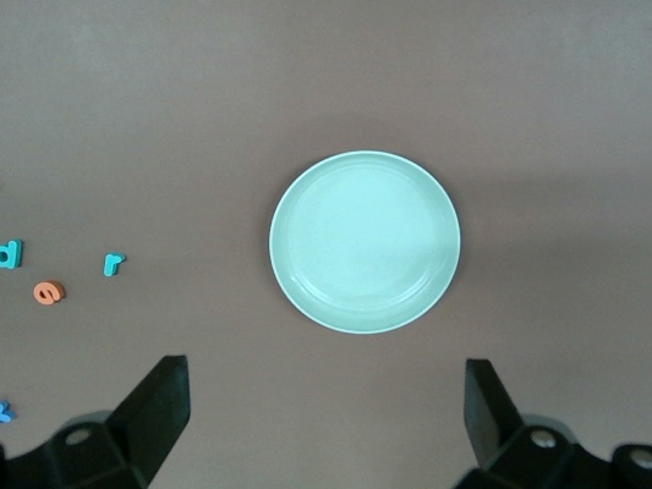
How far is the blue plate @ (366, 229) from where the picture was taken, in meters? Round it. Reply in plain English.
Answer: The distance between the lens and the blue plate @ (366, 229) is 0.51 meters.
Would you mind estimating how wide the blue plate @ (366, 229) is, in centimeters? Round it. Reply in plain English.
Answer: Side to side, the width of the blue plate @ (366, 229) is about 20 centimeters.
